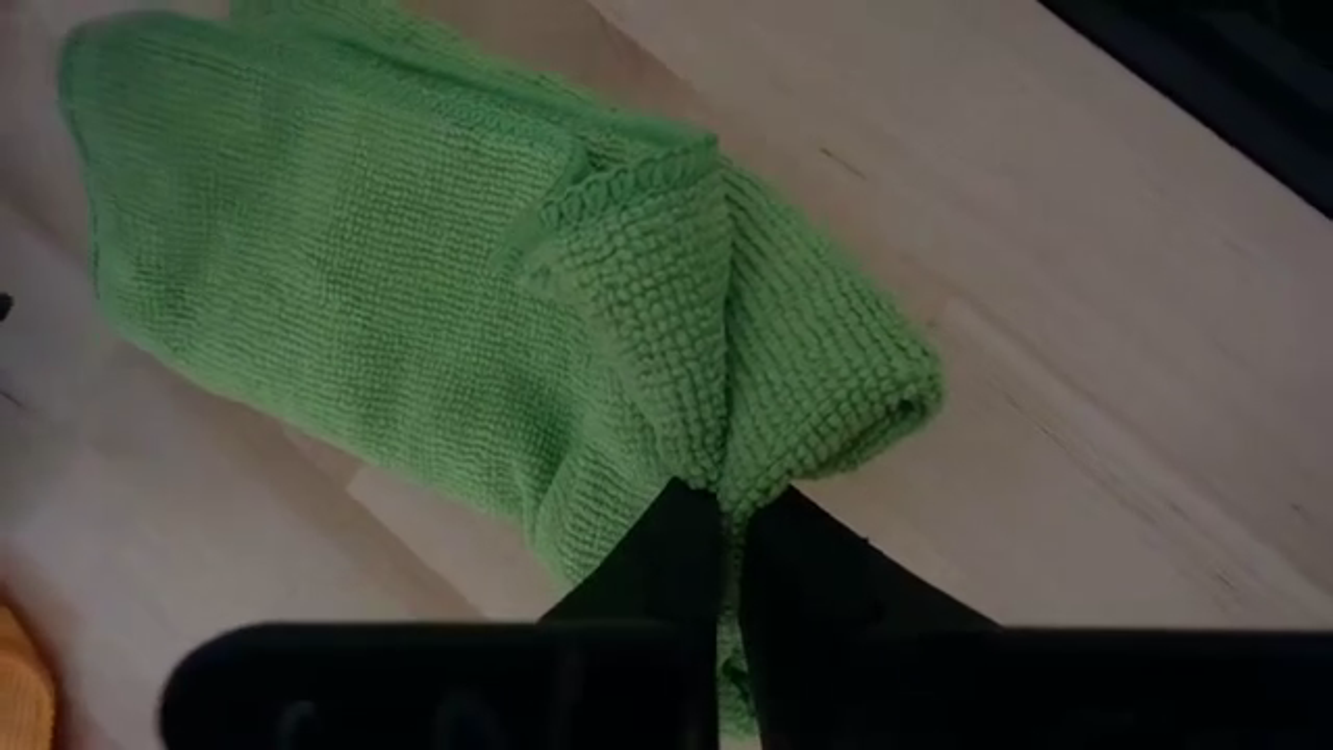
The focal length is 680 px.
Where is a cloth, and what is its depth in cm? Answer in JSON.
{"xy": [417, 292], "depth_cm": 14.5}
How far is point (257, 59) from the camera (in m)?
0.145
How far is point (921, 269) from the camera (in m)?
0.155
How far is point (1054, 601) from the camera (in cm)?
15.7
